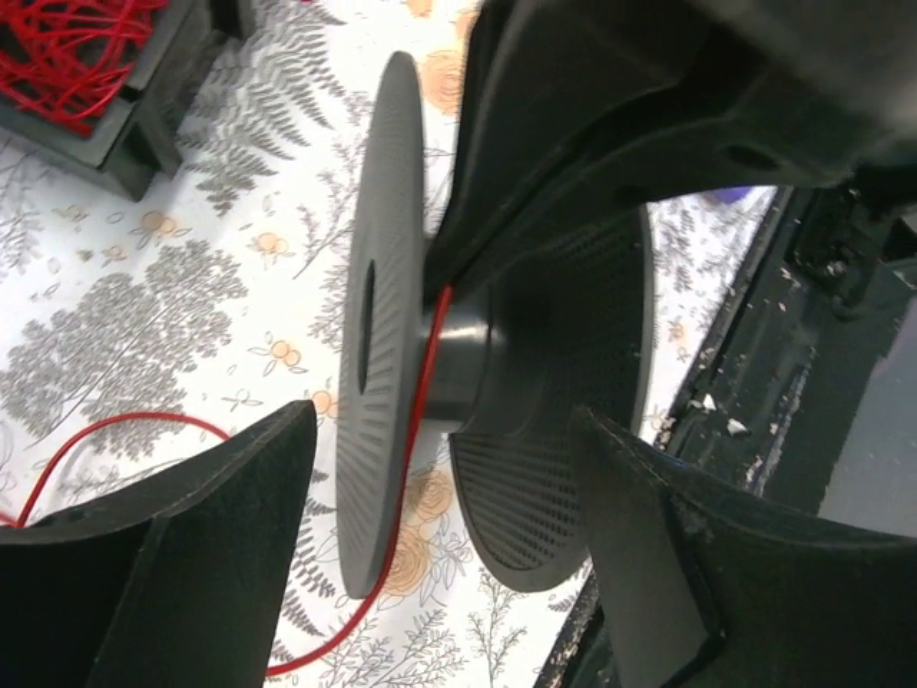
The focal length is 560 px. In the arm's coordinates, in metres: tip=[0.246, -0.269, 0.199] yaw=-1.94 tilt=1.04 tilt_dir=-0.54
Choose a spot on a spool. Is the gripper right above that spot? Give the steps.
Spool: pixel (552, 337)
Going straight down, the gripper lands at: (360, 421)
Error right in the picture ≈ 0.049 m
Error up in the picture ≈ 0.029 m
Picture right, in the arm's axes = (cos(yaw), sin(yaw)) = (cos(-1.94), sin(-1.94)) = (-0.361, -0.933)
Picture up, in the arm's axes = (-sin(yaw), cos(yaw)) = (0.933, -0.361)
Move = error right * picture right + error up * picture up = 0.049 * (-0.361, -0.933) + 0.029 * (0.933, -0.361) = (0.009, -0.056) m
New position = tip + move = (0.246, -0.269) + (0.009, -0.056) = (0.255, -0.325) m
Length of the move = sqrt(0.009^2 + (-0.056)^2) = 0.057 m
Lined up (within 0.02 m)? 0.057 >= 0.02, so no
